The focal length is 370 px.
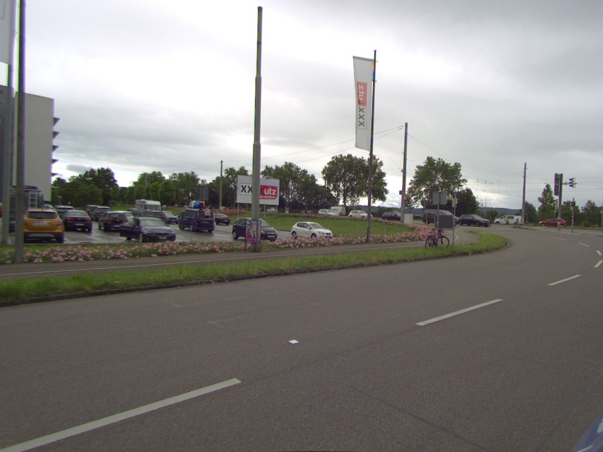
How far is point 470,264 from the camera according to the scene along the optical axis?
13.4m

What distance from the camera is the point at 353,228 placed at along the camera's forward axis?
139ft

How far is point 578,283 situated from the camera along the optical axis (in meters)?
9.27

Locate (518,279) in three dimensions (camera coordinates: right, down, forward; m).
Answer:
(5.85, 1.40, 9.87)

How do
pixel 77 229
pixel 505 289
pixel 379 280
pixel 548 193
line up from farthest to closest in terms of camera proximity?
pixel 548 193 → pixel 77 229 → pixel 379 280 → pixel 505 289

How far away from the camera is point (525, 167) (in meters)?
73.4

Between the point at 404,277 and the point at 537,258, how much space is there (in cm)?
896

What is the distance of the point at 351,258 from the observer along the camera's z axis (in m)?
13.3

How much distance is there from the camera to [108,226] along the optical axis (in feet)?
94.0

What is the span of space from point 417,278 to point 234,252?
7.61 meters

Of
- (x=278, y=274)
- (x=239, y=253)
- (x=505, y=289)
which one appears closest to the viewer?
(x=505, y=289)

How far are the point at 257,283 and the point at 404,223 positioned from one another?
1275 inches

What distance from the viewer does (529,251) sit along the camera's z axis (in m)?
18.7

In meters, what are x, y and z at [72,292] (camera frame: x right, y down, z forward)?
(-4.55, 1.27, 7.67)

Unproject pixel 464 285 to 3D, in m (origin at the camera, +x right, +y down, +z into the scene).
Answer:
(3.93, 1.39, 8.86)

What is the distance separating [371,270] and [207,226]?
2436cm

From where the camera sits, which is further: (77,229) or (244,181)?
(244,181)

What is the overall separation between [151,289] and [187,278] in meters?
0.97

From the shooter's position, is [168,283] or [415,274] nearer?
[168,283]

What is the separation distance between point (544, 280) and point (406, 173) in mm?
36140

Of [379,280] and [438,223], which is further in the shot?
[438,223]

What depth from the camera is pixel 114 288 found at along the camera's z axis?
8132 millimetres

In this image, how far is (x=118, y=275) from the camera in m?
8.93
